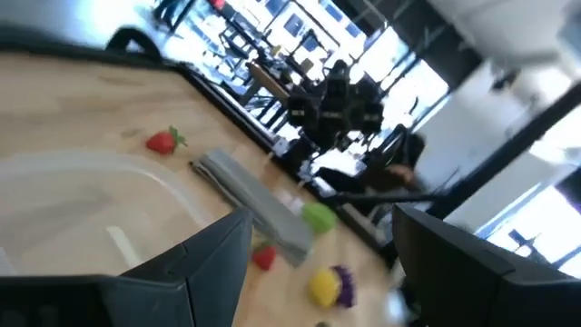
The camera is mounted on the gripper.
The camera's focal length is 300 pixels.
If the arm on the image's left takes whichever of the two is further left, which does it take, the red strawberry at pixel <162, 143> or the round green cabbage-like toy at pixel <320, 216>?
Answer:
the red strawberry
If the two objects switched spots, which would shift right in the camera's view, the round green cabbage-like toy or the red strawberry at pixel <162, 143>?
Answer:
the red strawberry
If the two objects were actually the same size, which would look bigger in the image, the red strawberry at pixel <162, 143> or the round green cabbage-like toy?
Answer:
the red strawberry
